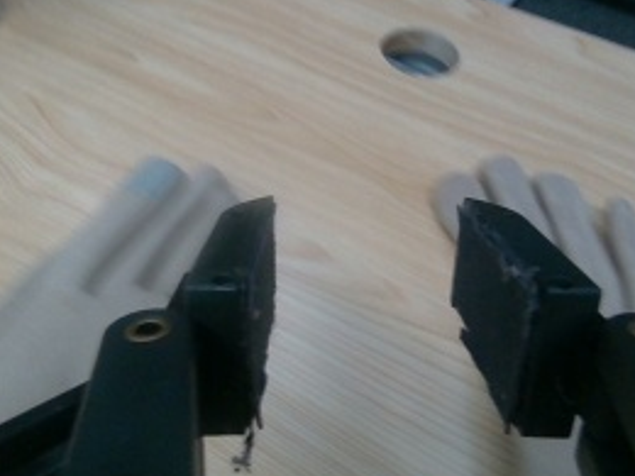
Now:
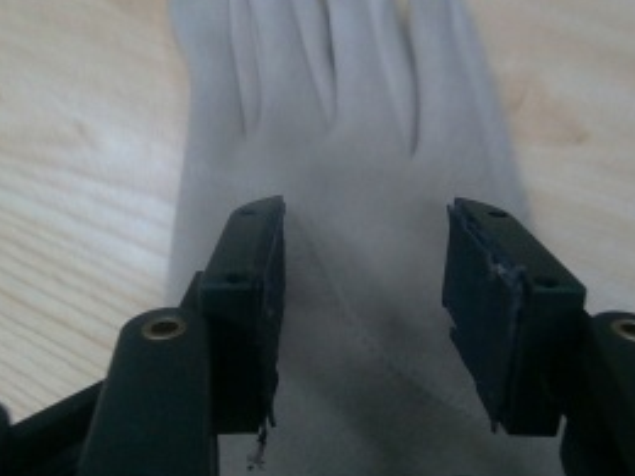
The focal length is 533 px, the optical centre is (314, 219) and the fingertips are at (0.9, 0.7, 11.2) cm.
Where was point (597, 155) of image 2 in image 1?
out of view
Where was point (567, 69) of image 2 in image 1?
out of view
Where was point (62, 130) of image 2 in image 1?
[377, 286]
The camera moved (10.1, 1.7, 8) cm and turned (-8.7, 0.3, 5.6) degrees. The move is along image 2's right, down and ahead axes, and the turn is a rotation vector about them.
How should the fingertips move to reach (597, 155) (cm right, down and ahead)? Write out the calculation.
Match in image 1: out of view, so can't triangulate
Depth by eye ≈ 14.9 cm
Right of the camera = (x - centre x) × depth / focal length = (597 - 314) × 14.9 / 533 = 7.9 cm
Down from the camera = (y - centre y) × depth / focal length = (155 - 219) × 14.9 / 533 = -1.8 cm
From the fingertips = (right, down, depth) - fingertips = (7.9, -1.8, 14.9) - (0.9, 0.7, 11.2) = (7.0, -2.5, 3.7) cm
Would closing now pinch that exact spot? no
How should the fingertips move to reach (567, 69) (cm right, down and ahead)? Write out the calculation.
Match in image 1: out of view, so can't triangulate
Depth by eye ≈ 16.4 cm
Right of the camera = (x - centre x) × depth / focal length = (567 - 314) × 16.4 / 533 = 7.8 cm
Down from the camera = (y - centre y) × depth / focal length = (69 - 219) × 16.4 / 533 = -4.6 cm
From the fingertips = (right, down, depth) - fingertips = (7.8, -4.6, 16.4) - (0.9, 0.7, 11.2) = (6.9, -5.3, 5.2) cm
Would closing now pinch that exact spot? no
